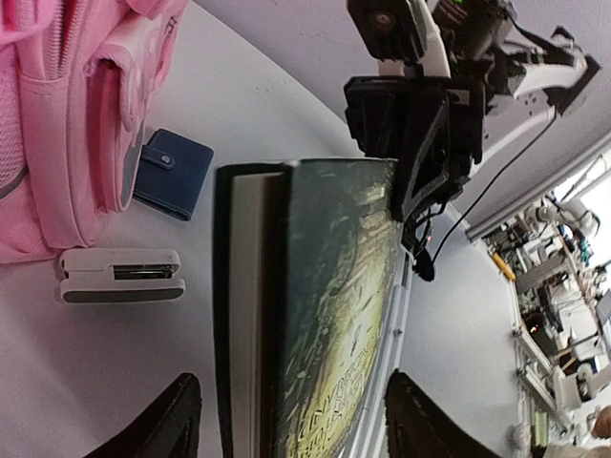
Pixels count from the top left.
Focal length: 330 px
Query: For the white stapler at (100,274) to reach the location of the blue wallet at (175,162), what distances along the camera's left/right, up/down and forward/back are needed? Roughly is fine.
Result: Right: 1 in; up: 4 in; forward: 5 in.
Query: State whether the bag at (86,64) appears to the right or left of the fingertips in the image.
Result: Left.
Query: is the bag at (86,64) down or up from the white stapler at (100,274) in the photo? one word answer
Result: Up.
Query: If the gripper picked up the bag at (86,64), would it bring it closer to the camera or farther from the camera to place it at the white stapler at (100,274)?
Result: Farther.
